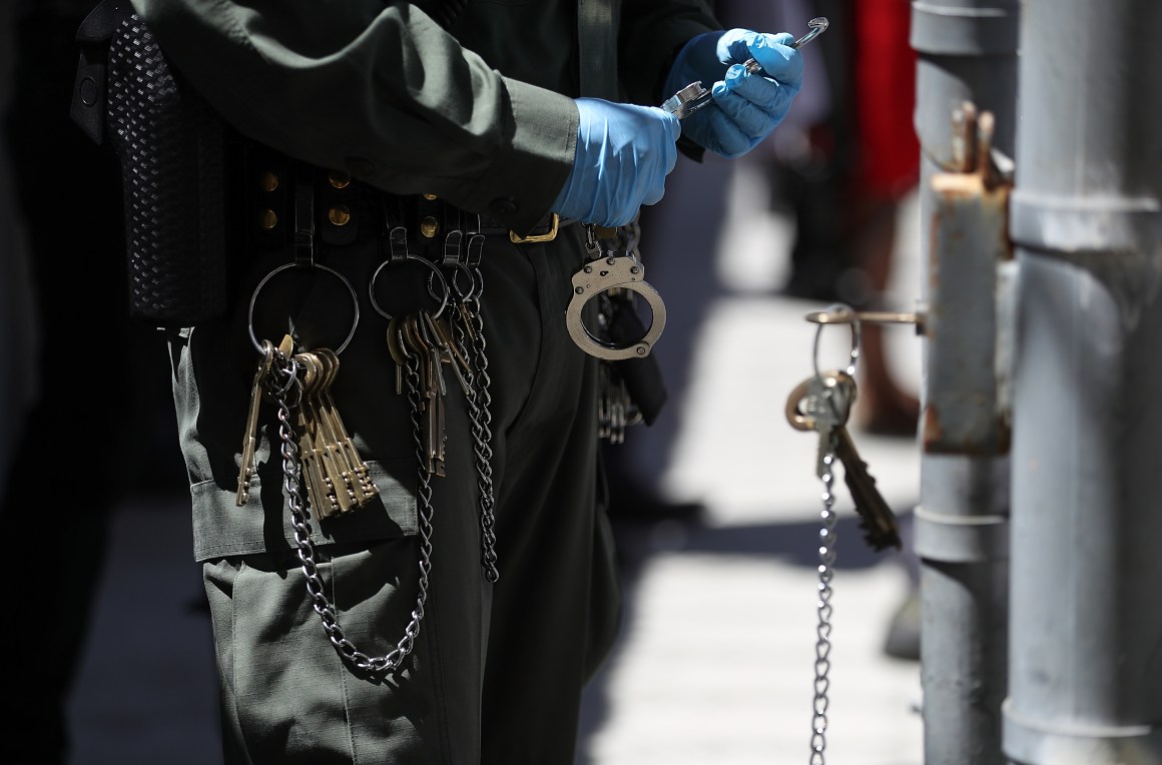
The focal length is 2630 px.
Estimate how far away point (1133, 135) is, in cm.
149.2
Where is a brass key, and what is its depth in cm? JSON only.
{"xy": [837, 445], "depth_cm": 194.8}
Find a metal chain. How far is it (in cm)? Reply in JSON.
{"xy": [305, 520], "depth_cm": 187.0}
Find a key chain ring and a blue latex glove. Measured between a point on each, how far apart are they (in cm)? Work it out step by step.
Key chain ring: at (303, 266), depth ≈ 188.0 cm
Blue latex glove: at (737, 87), depth ≈ 201.8 cm
Offset across the image ≈ 35.0 cm
Depth offset = 201.8 - 188.0 = 13.8 cm
Straight-line distance = √(offset across the image² + depth offset²) = √(35.0² + 13.8²) = 37.6 cm
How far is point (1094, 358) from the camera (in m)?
1.507
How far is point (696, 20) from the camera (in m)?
2.183
